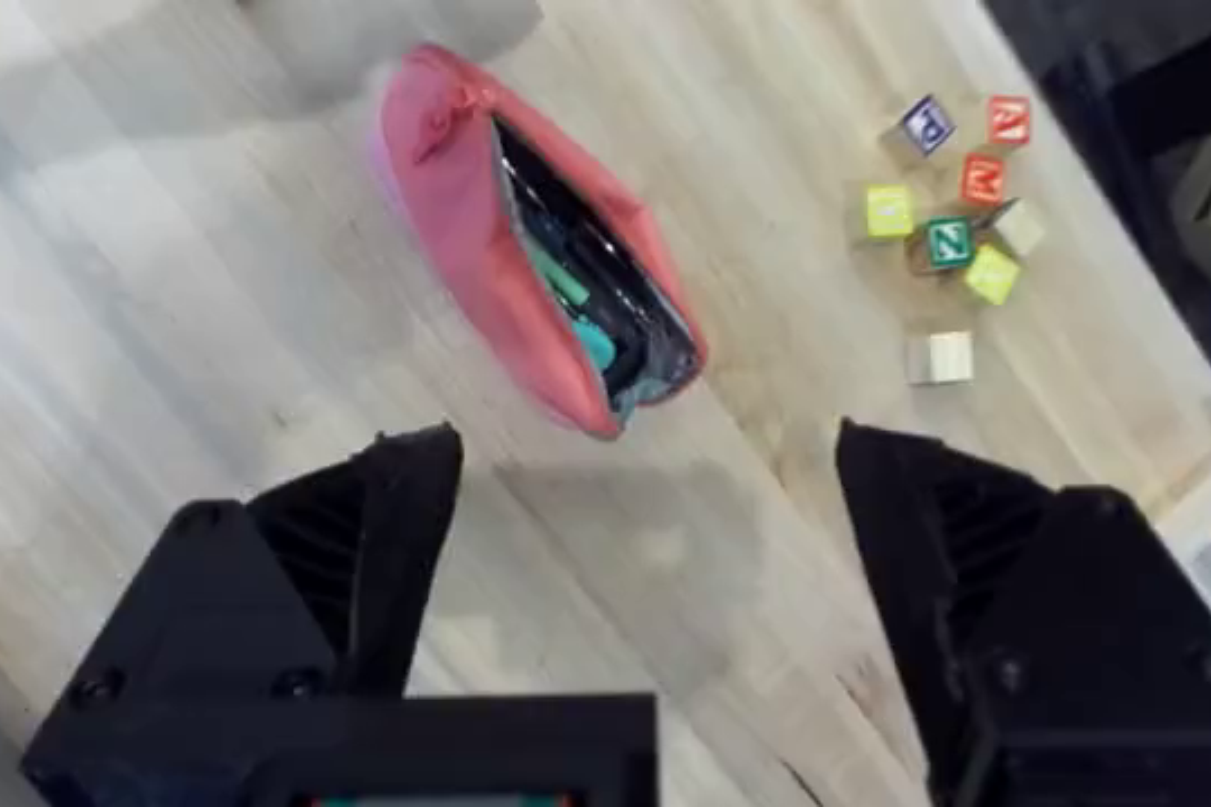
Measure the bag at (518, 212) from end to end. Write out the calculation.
Physical span ≈ 22.3 cm
Endpoints: (403, 58), (660, 400)
Apparent span = √((660 - 403)² + (400 - 58)²) = 428 px
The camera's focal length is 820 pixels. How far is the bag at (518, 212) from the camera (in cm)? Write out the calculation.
Distance = focal length · physical span / apparent span = 820 · 22.3 / 428 = 42.7 cm
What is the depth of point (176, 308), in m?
0.447
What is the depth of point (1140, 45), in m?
1.607
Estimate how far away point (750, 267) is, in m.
0.521
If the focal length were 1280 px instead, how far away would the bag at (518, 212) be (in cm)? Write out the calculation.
Distance = focal length · physical span / apparent span = 1280 · 22.3 / 428 = 66.7 cm
